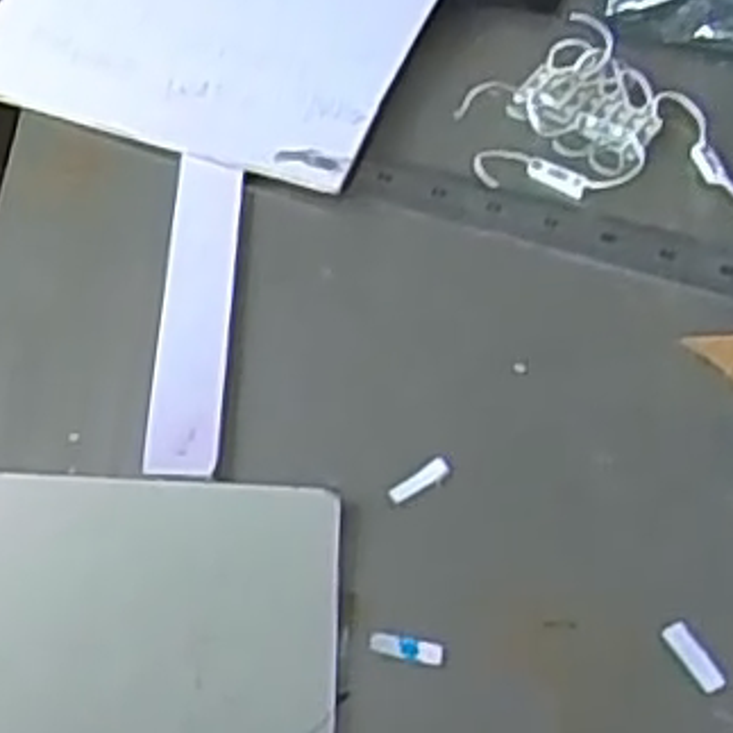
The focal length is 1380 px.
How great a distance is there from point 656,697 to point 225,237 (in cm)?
24.7

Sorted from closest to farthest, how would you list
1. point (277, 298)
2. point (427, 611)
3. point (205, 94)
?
point (427, 611)
point (277, 298)
point (205, 94)

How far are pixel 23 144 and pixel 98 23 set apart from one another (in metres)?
0.07

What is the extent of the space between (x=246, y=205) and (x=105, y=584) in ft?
0.61

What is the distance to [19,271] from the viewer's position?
0.58 meters

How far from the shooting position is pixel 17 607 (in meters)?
0.50

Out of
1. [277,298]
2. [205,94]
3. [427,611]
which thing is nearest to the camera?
[427,611]

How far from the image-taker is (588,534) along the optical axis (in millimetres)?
533

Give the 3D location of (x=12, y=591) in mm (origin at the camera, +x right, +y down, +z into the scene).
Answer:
(-129, 81, 503)

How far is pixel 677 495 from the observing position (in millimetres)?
545

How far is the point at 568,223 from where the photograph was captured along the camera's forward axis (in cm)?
61.1

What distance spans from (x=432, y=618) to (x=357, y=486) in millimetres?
57

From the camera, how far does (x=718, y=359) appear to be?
0.57 meters

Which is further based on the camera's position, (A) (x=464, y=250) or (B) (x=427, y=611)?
(A) (x=464, y=250)

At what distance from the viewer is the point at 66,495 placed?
525 millimetres

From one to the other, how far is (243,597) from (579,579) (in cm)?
12.3

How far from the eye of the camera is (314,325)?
570 mm

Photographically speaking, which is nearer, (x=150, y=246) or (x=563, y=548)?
(x=563, y=548)

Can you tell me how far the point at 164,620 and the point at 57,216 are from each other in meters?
0.20

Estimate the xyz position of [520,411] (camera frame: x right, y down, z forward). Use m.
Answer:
(0.060, 0.017, 0.559)

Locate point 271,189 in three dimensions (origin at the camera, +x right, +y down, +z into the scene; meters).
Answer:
(-0.042, -0.079, 0.611)

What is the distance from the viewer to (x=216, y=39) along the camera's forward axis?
2.119ft

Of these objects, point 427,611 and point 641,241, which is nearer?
point 427,611
